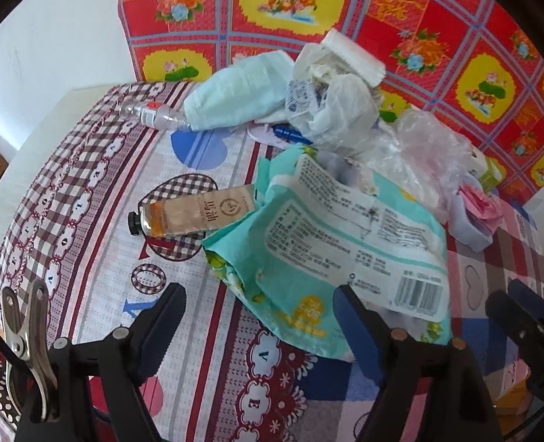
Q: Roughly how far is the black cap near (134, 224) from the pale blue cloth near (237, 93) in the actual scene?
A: 15 centimetres
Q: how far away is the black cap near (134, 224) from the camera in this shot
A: 16 centimetres
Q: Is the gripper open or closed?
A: The gripper is open.
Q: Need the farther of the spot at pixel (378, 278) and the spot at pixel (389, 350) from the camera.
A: the spot at pixel (378, 278)
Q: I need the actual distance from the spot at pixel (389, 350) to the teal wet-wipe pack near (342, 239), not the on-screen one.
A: 11 centimetres
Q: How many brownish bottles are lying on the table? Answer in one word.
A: One
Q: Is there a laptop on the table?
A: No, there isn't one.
